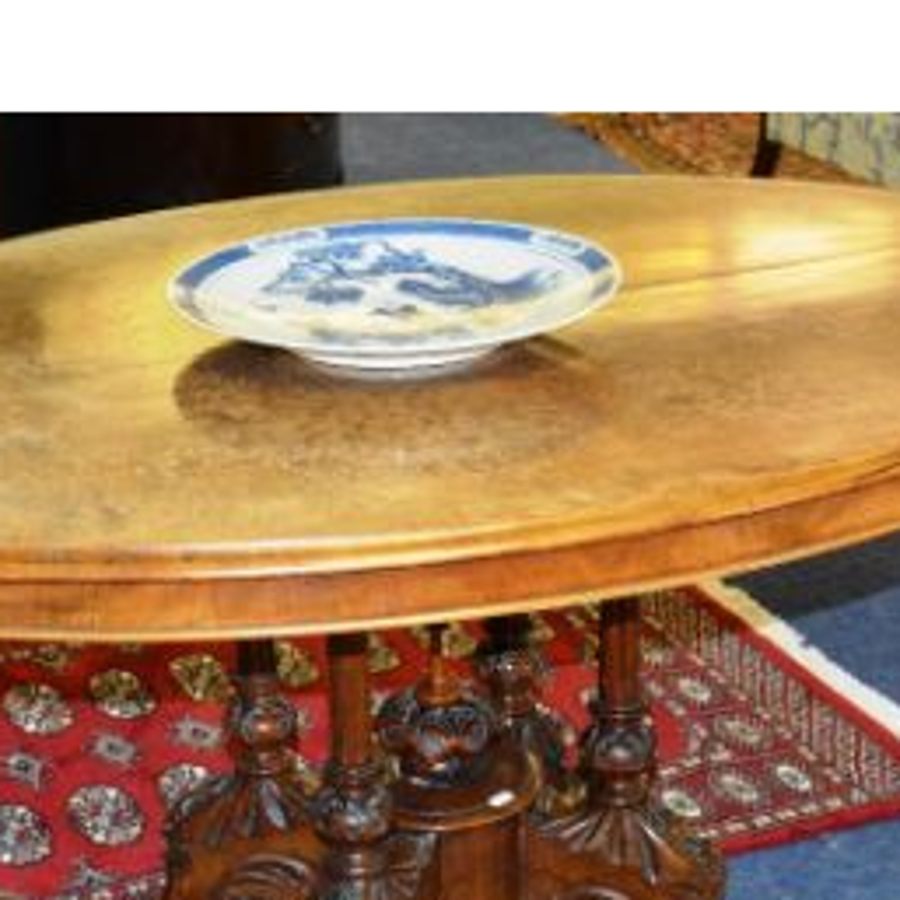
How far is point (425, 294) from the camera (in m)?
1.604
